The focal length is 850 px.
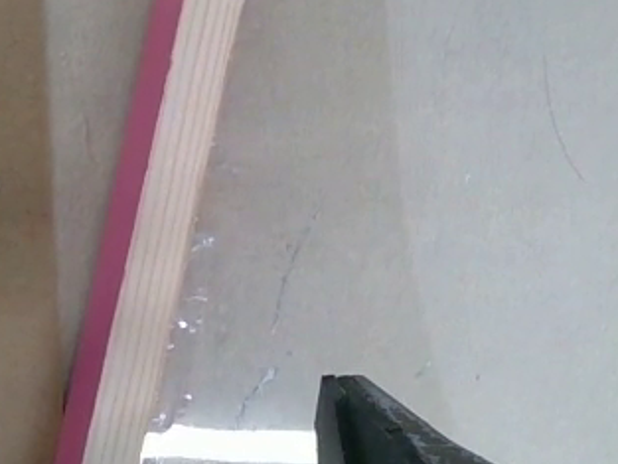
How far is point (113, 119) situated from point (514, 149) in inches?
5.12

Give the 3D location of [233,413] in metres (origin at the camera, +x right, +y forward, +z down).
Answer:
(-0.021, 0.231, 0.050)

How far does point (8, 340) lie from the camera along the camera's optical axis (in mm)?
193

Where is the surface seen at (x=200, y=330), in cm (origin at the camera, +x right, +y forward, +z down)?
(-2.9, 22.2, 2.6)

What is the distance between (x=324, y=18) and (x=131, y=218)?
0.250 feet

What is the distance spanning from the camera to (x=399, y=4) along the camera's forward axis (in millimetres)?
244

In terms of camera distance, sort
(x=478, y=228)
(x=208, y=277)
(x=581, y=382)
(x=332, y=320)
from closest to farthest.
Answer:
(x=208, y=277), (x=332, y=320), (x=478, y=228), (x=581, y=382)

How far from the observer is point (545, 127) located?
10.94 inches

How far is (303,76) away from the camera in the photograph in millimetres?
230

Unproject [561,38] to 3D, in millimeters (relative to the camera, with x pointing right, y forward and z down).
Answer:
(77, 277, -60)

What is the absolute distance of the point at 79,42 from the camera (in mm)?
195

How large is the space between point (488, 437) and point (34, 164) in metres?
0.171

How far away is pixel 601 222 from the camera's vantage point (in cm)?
29.6

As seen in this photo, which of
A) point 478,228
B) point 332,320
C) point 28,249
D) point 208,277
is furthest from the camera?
point 478,228

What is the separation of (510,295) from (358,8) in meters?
0.104

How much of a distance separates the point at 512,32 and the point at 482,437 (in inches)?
4.98

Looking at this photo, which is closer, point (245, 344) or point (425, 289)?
point (245, 344)

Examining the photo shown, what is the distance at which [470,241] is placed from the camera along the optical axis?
26.8 centimetres

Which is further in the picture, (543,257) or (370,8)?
(543,257)

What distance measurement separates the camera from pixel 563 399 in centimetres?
29.7

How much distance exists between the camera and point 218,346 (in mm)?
226

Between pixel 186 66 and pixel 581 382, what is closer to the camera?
pixel 186 66

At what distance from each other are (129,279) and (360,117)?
81 millimetres
